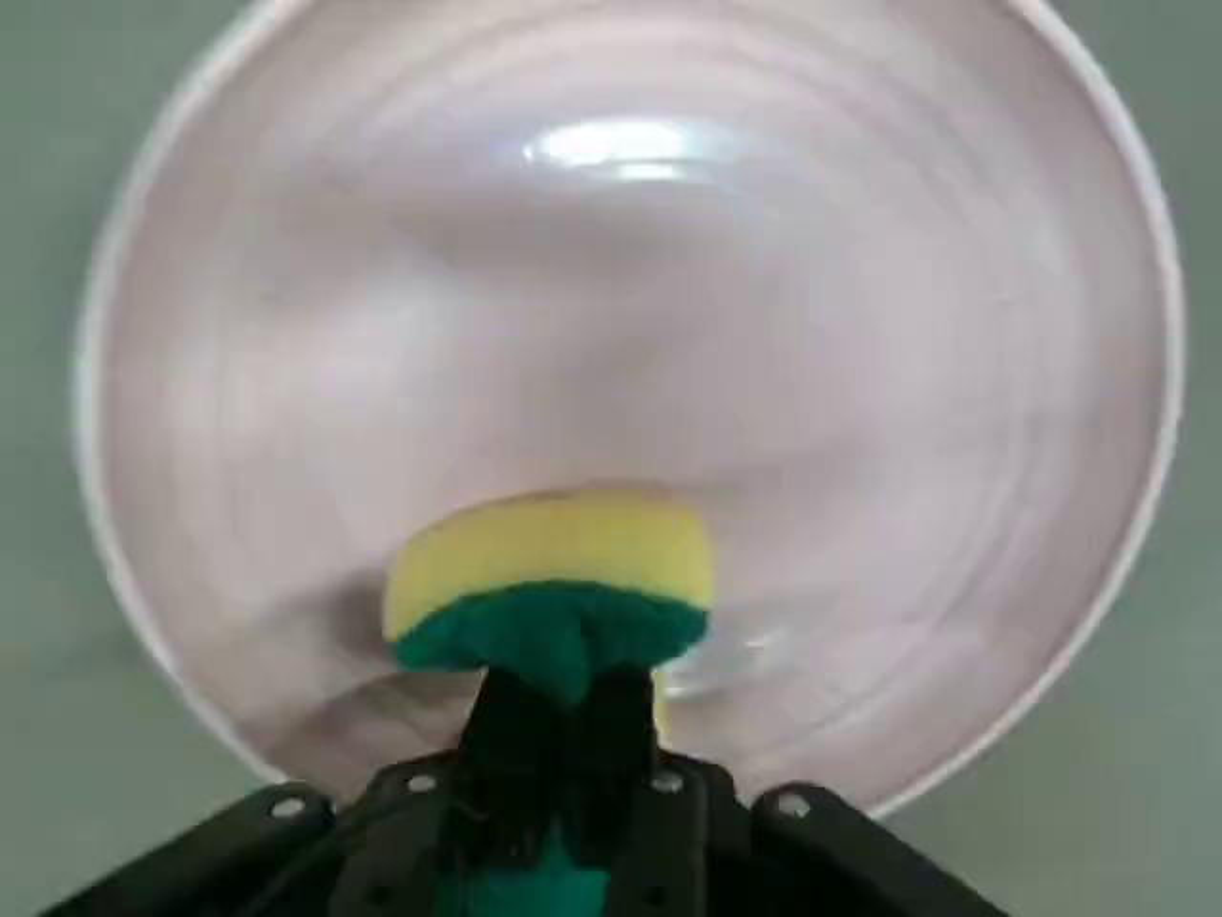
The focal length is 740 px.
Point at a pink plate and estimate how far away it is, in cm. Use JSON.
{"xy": [629, 325], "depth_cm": 14.5}
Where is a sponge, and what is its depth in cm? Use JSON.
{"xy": [550, 583], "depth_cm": 14.7}
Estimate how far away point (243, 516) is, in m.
0.147
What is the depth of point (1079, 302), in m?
0.139
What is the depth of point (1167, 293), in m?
0.128
